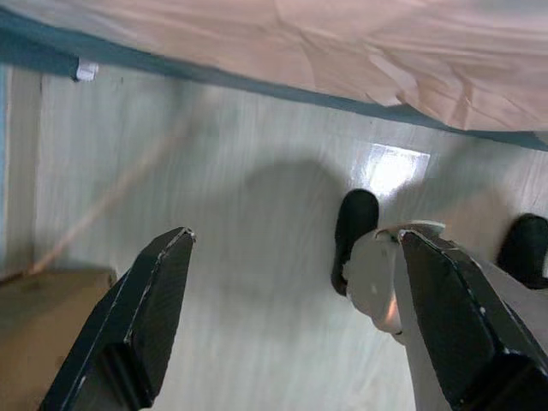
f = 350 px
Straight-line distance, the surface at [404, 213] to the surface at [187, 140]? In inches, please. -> Somewhere around 16.0 inches.
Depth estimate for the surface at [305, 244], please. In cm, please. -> The depth is 62.9 centimetres.
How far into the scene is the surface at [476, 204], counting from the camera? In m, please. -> It's about 0.595 metres away.
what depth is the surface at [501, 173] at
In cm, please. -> Roughly 58.5 centimetres.
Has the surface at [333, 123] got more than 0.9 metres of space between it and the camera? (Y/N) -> N.
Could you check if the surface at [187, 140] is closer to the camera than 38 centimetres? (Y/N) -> N.
